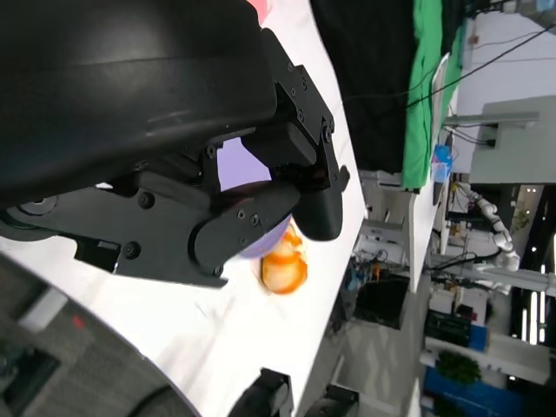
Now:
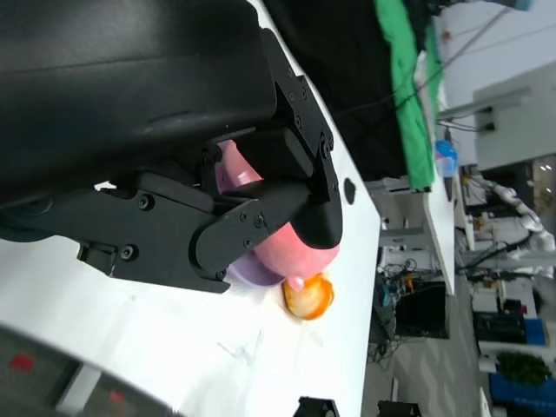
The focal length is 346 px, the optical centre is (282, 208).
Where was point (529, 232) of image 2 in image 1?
[499, 249]
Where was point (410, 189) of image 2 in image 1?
[400, 187]
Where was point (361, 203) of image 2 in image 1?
[352, 191]
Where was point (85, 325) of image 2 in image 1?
[75, 266]
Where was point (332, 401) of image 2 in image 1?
[288, 377]
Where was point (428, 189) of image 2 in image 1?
[417, 191]
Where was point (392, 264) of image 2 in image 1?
[365, 251]
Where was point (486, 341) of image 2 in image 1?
[432, 338]
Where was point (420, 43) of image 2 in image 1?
[447, 45]
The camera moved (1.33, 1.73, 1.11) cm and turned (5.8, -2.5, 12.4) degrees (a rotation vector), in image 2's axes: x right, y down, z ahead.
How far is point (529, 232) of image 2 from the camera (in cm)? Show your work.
In image 1: (499, 249)
Lens distortion: small
Corrected for the turn = (499, 249) rotated by (-5.8, 2.5, -12.4) degrees = (531, 235)
Shift in y = 235 - 232 = 3 px, too small to triangulate
Depth: about 209.1 cm
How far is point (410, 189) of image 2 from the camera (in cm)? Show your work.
In image 1: (400, 187)
Lens distortion: small
Corrected for the turn = (400, 187) rotated by (-5.8, 2.5, -12.4) degrees = (413, 195)
Shift in y = 195 - 189 = 6 px, too small to triangulate
Depth: about 109.5 cm
